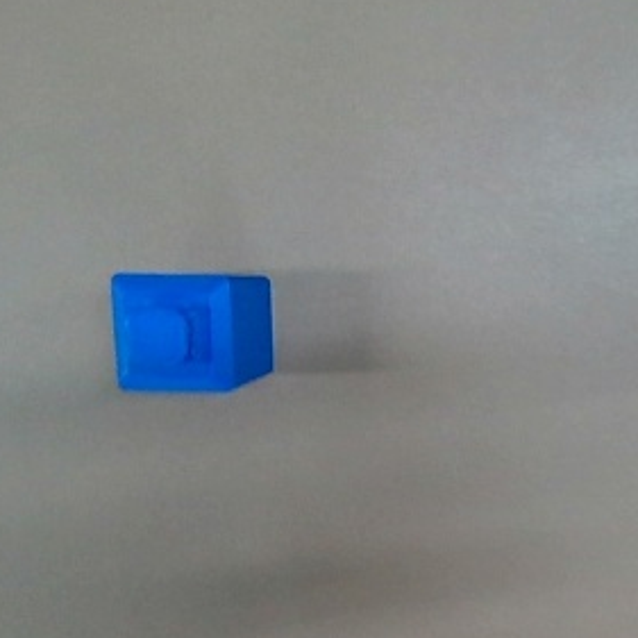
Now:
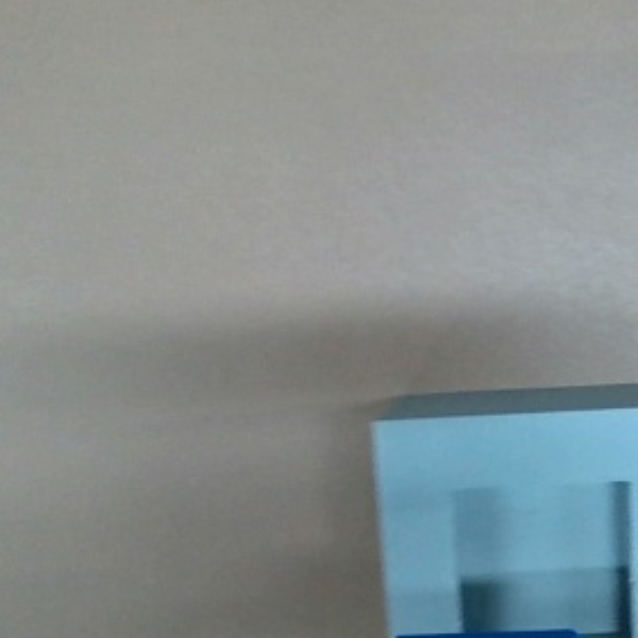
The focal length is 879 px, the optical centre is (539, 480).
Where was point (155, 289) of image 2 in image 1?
[553, 89]
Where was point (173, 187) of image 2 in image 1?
[568, 5]
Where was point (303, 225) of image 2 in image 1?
out of view
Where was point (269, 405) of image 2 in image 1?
out of view
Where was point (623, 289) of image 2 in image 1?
out of view
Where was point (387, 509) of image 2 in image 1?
out of view
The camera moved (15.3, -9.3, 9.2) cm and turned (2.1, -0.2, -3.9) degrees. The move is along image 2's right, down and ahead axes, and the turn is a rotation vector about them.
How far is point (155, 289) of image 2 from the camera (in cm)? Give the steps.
Same point in image 1: (553, 89)
Lens distortion: small
With the camera's turn undone = (553, 89) rotated by (-2.1, 0.2, 3.9) degrees = (581, 129)
Shift in x = 581 - 155 = 426 px
Pixels from centre = 581 - 539 = 42 px
Depth = (focal length × move right - pixels from centre × move ahead) / shift = (879 × 15.3 - 42 × 9.2) / 426 = (13448.7 - 386.4) / 426 = 13062.3 / 426 = 30.7 cm
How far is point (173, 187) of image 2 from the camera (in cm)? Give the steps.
Same point in image 1: (568, 5)
Lens distortion: small
With the camera's turn undone = (568, 5) rotated by (-2.1, 0.2, 3.9) degrees = (601, 49)
Shift in x = 601 - 173 = 428 px
Pixels from centre = 601 - 539 = 62 px
Depth = (focal length × move right - pixels from centre × move ahead) / shift = (879 × 15.3 - 62 × 9.2) / 428 = (13448.7 - 570.4) / 428 = 12878.3 / 428 = 30.1 cm
